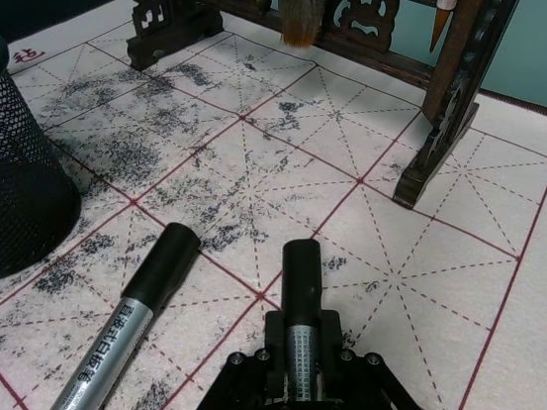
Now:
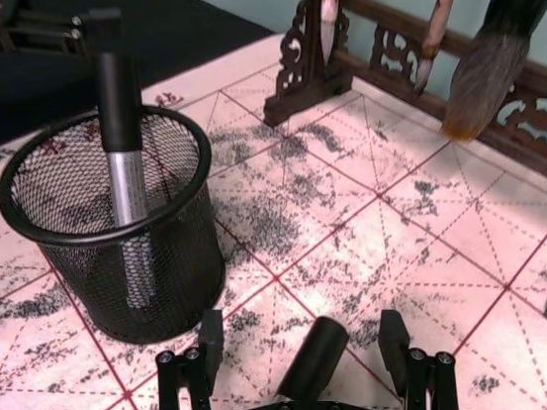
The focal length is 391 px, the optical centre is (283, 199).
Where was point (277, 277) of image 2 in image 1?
[134, 201]
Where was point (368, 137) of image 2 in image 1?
[237, 69]
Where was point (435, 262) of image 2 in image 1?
[293, 168]
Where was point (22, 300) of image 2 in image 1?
out of view
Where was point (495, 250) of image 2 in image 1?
[351, 151]
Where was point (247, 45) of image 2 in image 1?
out of view
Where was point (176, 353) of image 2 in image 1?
[23, 283]
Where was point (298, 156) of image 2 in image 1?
[164, 93]
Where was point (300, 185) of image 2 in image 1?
[163, 117]
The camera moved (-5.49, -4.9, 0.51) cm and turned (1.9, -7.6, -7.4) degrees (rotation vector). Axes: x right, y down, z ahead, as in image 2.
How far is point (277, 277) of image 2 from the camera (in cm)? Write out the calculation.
Same point in image 1: (134, 201)
Lens distortion: small
With the camera's turn undone = (134, 201) rotated by (-1.9, 7.6, 7.4) degrees = (191, 198)
Disparity in x = 191 - 277 = -86 px
Pixels from centre = 191 - 283 = -92 px
Depth = (focal length * move right - pixels from centre * move ahead) / disparity = (391 * (-5.49) - (-92) * 0.51) / (-86) = (-2146.59 - (-46.92)) / (-86) = -2099.67 / (-86) = 24.4 cm
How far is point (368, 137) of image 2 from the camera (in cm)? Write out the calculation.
Same point in image 1: (237, 69)
Lens distortion: small
With the camera's turn undone = (237, 69) rotated by (-1.9, 7.6, 7.4) degrees = (305, 82)
Disparity in x = 305 - 368 = -63 px
Pixels from centre = 305 - 283 = 22 px
Depth = (focal length * move right - pixels from centre * move ahead) / disparity = (391 * (-5.49) - 22 * 0.51) / (-63) = (-2146.59 - 11.22) / (-63) = -2157.81 / (-63) = 34.3 cm
